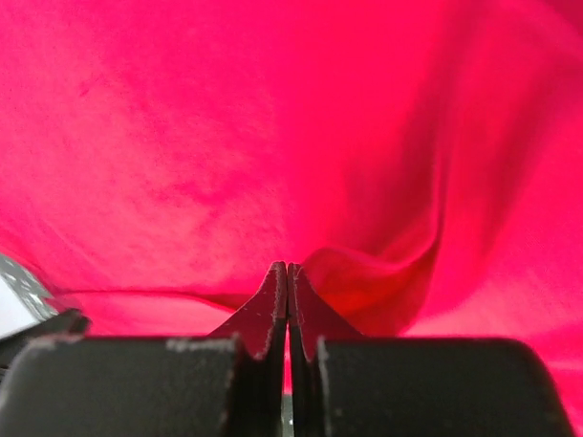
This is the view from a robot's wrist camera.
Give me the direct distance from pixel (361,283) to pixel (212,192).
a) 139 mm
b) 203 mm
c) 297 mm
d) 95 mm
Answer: d
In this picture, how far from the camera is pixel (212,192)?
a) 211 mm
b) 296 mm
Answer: a
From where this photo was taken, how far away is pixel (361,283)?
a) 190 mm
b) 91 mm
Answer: a
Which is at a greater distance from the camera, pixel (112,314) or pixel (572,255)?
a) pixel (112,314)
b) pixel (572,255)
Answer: a
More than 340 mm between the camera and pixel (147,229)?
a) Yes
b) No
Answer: b
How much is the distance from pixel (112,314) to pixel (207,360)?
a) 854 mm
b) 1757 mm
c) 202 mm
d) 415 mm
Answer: d
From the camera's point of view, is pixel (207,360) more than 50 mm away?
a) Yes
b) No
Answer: b
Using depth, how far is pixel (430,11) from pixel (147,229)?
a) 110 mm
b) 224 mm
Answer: b
